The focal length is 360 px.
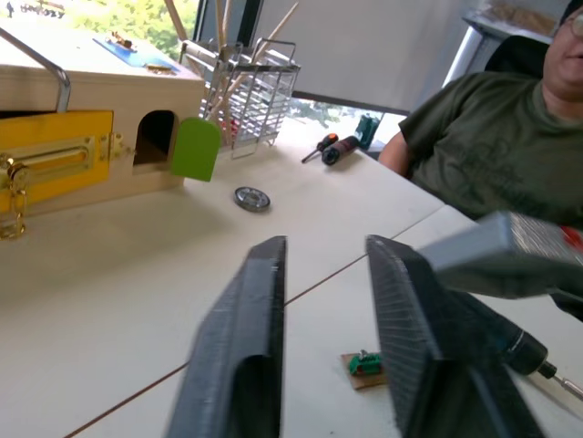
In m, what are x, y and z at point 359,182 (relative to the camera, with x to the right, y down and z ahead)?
(0.117, -0.061, 0.617)

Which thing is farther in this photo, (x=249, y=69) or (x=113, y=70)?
(x=249, y=69)

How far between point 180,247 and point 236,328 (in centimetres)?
28.3

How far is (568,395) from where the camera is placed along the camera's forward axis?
13.68 inches

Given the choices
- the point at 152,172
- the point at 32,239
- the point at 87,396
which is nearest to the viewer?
the point at 87,396

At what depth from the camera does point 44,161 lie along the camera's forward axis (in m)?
0.272

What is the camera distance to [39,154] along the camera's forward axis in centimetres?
26.5

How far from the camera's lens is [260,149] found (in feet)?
1.934

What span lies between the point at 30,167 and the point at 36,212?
0.149ft

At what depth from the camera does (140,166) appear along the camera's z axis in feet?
1.197

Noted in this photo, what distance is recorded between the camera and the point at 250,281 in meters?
0.074

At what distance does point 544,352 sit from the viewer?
0.338 m

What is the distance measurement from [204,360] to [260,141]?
53.5 centimetres

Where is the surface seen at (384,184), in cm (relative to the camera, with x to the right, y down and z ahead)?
(17.1, -6.0, 65.6)

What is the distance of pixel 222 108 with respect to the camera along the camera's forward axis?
1.530 feet

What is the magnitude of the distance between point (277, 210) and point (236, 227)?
0.075m

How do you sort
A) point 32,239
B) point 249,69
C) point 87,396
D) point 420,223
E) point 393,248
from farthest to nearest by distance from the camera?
point 420,223, point 249,69, point 32,239, point 87,396, point 393,248

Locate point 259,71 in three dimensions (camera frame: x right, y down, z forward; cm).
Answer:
(-4.2, -19.2, 47.2)

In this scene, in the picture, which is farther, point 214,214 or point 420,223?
point 420,223

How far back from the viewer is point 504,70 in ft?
2.901

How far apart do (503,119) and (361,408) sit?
78.7 cm

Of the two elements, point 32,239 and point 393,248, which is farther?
point 32,239

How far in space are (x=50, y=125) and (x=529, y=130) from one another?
0.897 meters
